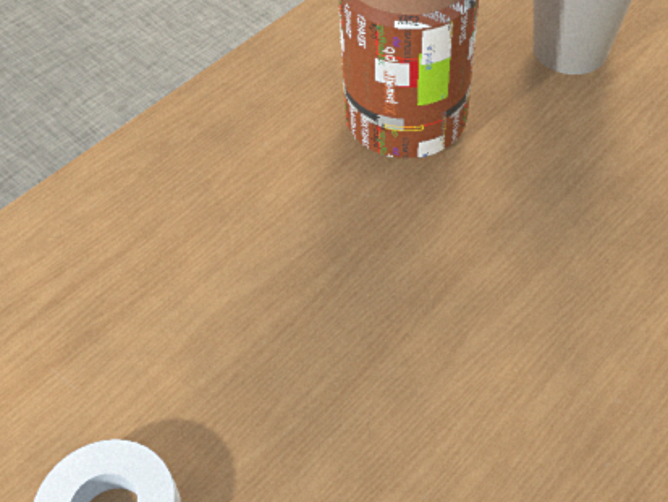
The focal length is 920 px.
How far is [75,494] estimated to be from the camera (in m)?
0.446

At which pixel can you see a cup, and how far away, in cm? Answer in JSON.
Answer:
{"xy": [581, 0], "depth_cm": 55.2}

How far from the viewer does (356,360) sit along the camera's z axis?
1.634ft

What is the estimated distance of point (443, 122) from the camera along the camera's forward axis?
0.552 meters

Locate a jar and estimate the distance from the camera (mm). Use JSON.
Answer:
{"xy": [408, 33], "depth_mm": 486}

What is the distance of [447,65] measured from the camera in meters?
0.513

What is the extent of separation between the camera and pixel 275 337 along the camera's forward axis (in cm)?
50.9

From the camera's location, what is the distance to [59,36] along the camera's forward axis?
1850 millimetres

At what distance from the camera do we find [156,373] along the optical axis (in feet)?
1.642
